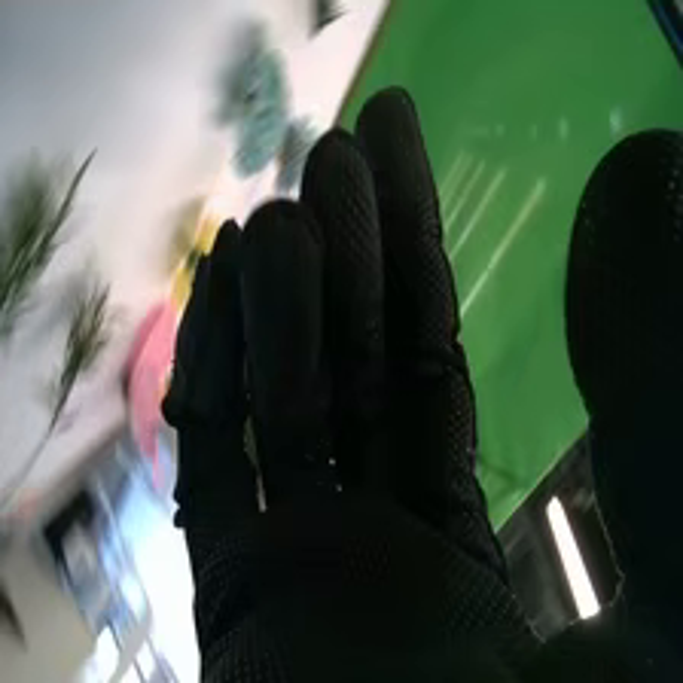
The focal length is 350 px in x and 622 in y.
Find the distance between the surface at (123,147) and the camera.
Options: 0.31 meters | 0.15 meters
Answer:
0.15 meters
How far does the camera sit from the surface at (80,224)?
Options: 0.07 meters | 0.15 meters
Answer:
0.15 meters
How far away from the viewer does the surface at (53,114) sit?
Options: 0.25 meters | 0.12 meters | 0.06 meters
Answer:
0.12 meters
What distance separates the surface at (157,175) from the camera?
Options: 0.12 meters | 0.18 meters
Answer:
0.18 meters
Farther one, the surface at (242,196) or the surface at (157,68)?
Options: the surface at (157,68) | the surface at (242,196)
Answer:
the surface at (242,196)
